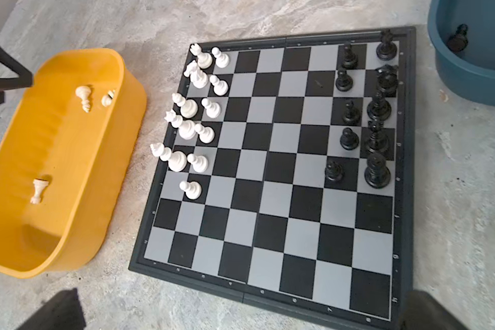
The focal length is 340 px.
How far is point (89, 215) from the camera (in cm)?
35.6
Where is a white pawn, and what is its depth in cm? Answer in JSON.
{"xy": [197, 161], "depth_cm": 33.9}
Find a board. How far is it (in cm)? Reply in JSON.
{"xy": [292, 243], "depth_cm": 28.8}
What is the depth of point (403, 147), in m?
0.283
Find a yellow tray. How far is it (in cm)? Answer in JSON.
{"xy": [66, 146], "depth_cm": 47.2}
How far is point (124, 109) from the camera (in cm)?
40.5
